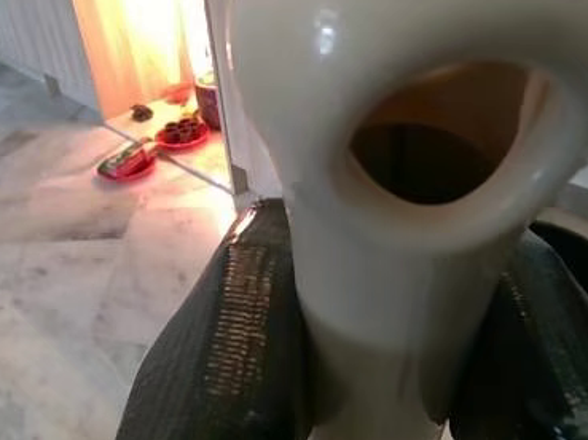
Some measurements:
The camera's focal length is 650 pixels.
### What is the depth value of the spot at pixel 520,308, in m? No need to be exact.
The camera is 0.07 meters from the spot at pixel 520,308.

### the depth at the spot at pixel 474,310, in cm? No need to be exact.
Maybe 6 centimeters.

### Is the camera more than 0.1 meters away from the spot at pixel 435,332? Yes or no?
no

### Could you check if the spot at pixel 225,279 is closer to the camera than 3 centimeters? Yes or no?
no

